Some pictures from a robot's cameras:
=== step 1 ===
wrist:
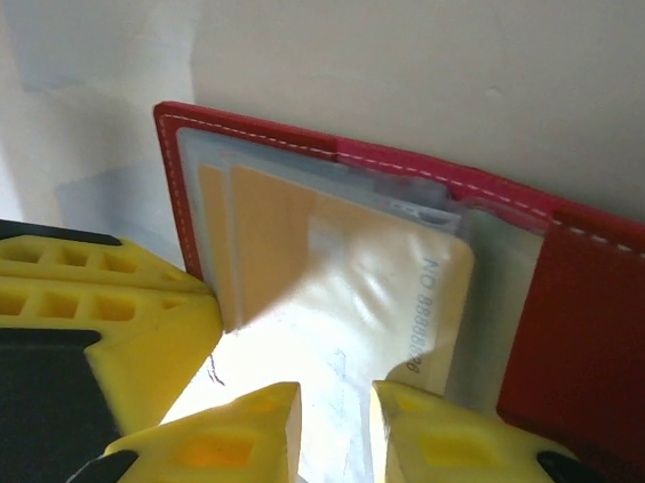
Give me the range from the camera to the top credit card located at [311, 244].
0.091 metres

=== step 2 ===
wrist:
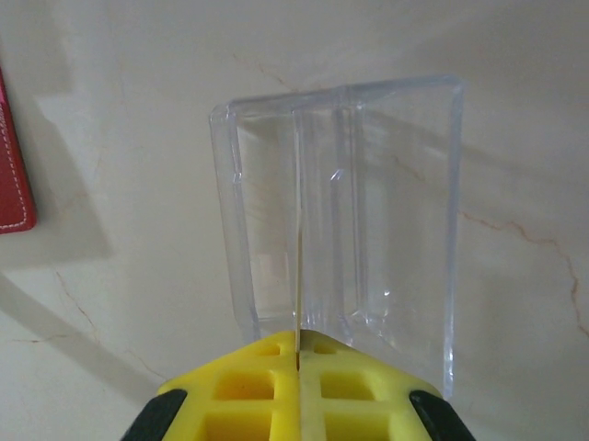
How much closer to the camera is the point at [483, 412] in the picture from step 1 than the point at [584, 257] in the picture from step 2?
0.083 metres

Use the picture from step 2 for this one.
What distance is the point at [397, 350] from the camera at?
0.184 metres

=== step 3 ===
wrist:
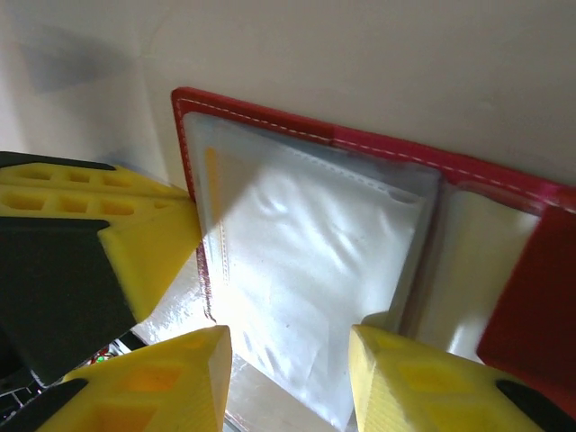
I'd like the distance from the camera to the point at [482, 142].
0.064 metres

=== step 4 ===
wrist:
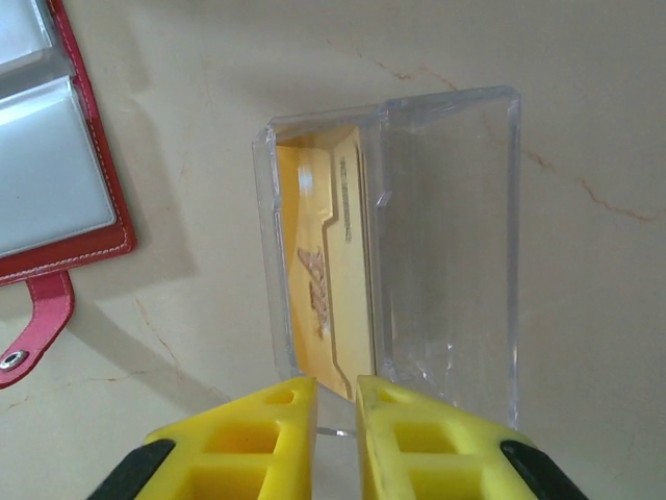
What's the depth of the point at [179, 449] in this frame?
0.061 metres

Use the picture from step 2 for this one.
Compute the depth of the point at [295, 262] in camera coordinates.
0.174 metres

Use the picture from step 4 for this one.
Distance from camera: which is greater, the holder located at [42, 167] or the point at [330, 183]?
The holder located at [42, 167]

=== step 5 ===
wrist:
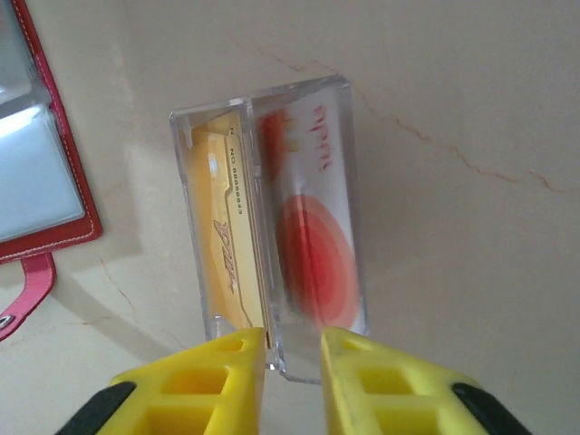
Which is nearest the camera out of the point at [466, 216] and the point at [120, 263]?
The point at [466, 216]

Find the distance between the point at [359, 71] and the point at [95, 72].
0.133 metres

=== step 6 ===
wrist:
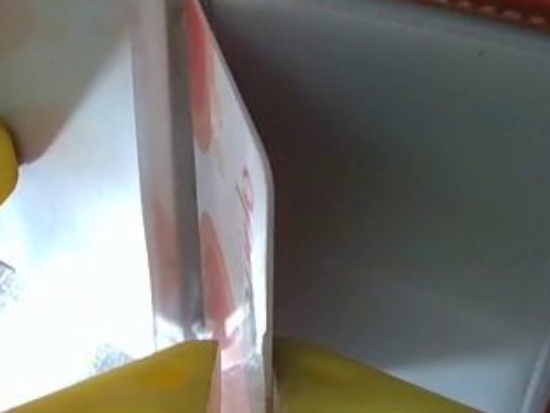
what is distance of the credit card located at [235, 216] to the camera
0.099 metres

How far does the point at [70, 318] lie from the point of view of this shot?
0.190 metres

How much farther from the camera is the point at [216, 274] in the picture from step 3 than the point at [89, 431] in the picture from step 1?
0.023 metres

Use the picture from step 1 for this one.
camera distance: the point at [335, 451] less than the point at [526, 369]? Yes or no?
No

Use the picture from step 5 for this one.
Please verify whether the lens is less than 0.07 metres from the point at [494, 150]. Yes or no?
No

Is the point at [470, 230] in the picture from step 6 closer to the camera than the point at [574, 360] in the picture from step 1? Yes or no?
No

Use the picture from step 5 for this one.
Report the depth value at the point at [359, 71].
0.159 metres

